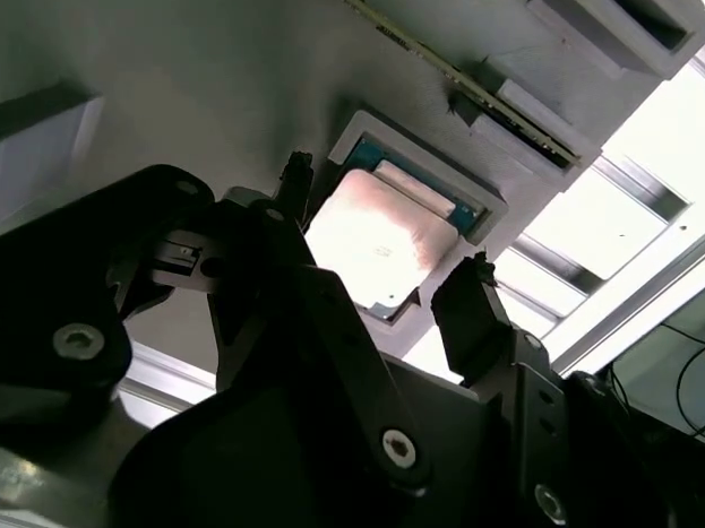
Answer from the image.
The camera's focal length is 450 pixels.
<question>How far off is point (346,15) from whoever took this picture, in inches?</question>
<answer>4.9</answer>
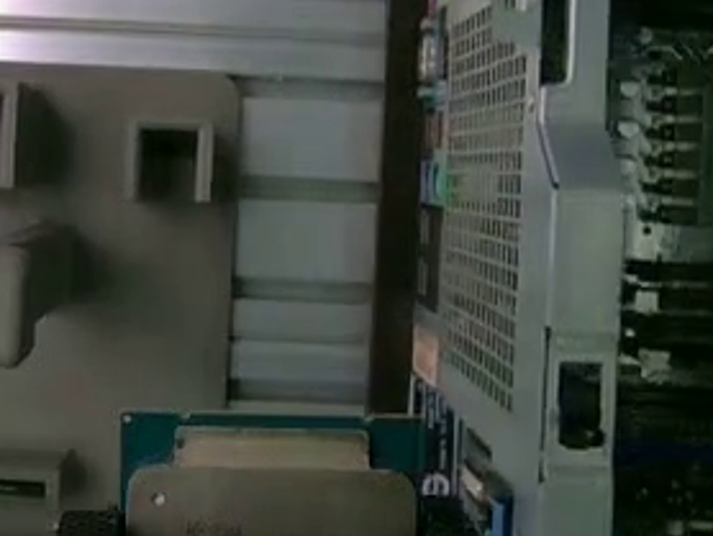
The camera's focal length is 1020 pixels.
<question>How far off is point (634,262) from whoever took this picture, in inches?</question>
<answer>15.8</answer>
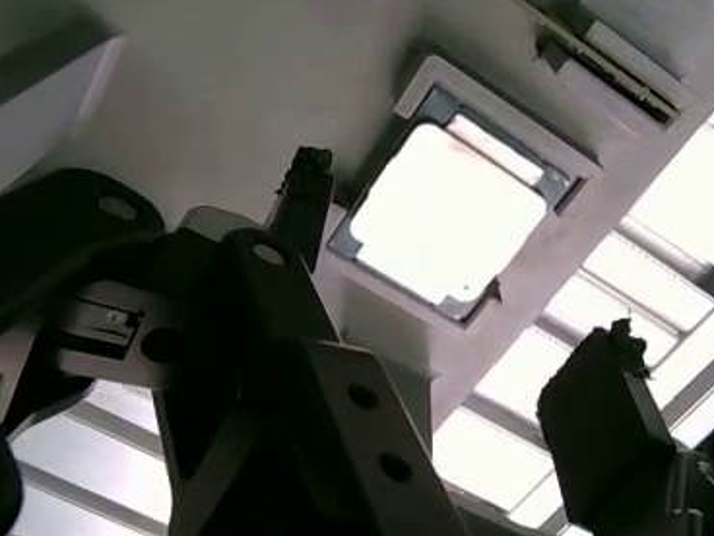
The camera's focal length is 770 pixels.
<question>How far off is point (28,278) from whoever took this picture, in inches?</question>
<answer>3.4</answer>
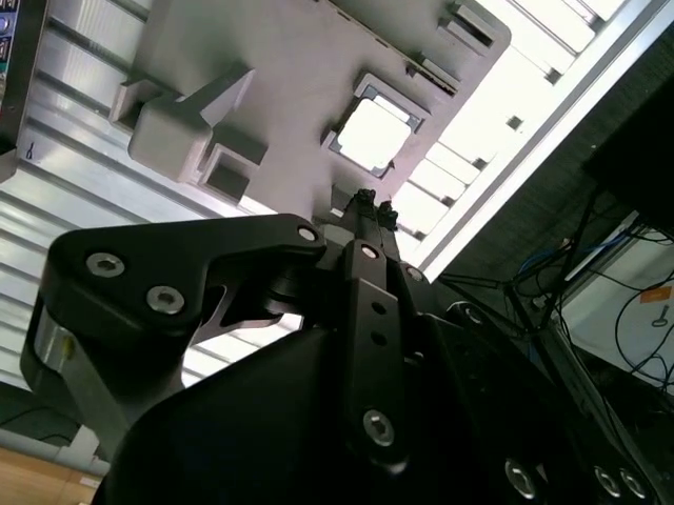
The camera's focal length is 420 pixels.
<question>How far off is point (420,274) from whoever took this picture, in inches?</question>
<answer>5.2</answer>
